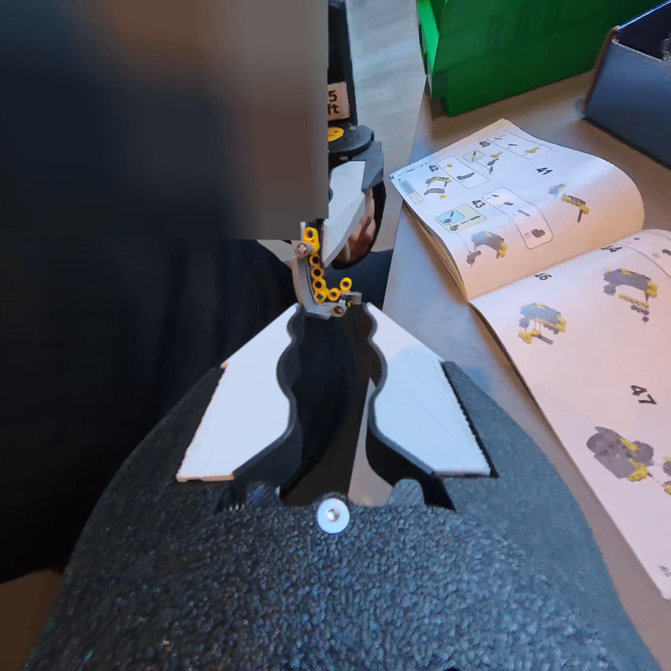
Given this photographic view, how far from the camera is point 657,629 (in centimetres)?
12.6

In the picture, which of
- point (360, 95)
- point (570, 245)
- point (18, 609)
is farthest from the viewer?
point (360, 95)

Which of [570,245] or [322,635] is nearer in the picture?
[322,635]

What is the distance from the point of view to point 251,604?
41mm

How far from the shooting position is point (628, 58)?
20.6cm

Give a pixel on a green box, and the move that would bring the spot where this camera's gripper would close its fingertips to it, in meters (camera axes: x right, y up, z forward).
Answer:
(508, 54), offset (0.168, 0.258, 0.120)

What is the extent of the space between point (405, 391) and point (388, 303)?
0.566ft

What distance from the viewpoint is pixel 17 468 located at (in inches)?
6.07

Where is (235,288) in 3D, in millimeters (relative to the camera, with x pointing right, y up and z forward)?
(-91, 42, 254)

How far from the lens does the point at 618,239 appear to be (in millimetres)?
203

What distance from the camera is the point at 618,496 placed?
0.485 ft

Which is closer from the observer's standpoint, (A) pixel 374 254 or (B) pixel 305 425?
(B) pixel 305 425

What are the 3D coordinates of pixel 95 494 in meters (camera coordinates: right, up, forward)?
(-0.160, -0.106, 0.188)

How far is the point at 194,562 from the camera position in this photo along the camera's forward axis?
0.045 m

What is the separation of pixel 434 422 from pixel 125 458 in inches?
8.39

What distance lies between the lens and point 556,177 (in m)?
0.216

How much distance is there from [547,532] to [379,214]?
28.2 cm

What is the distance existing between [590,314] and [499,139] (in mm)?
207
